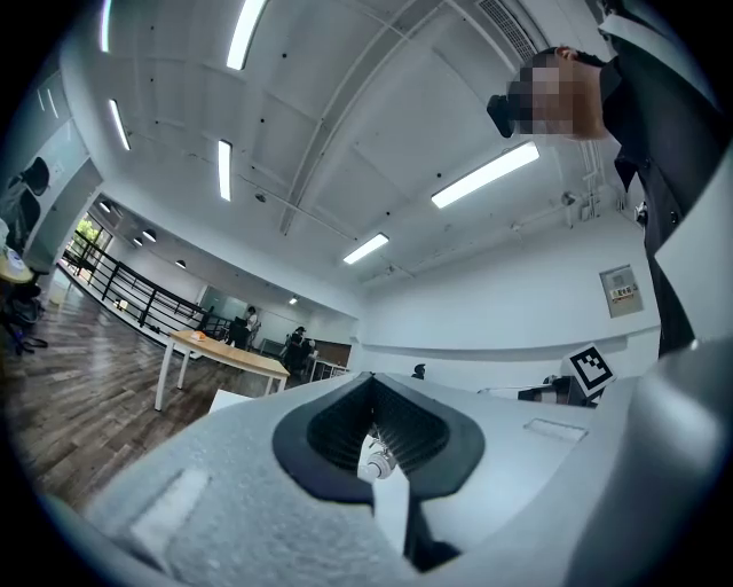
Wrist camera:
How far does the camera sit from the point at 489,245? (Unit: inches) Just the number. 99
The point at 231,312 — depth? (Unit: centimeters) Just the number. 442
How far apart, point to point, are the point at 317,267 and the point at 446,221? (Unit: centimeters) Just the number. 312
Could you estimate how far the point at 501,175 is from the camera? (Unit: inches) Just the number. 48
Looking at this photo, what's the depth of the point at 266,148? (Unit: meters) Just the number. 2.12
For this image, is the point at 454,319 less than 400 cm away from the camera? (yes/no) Yes
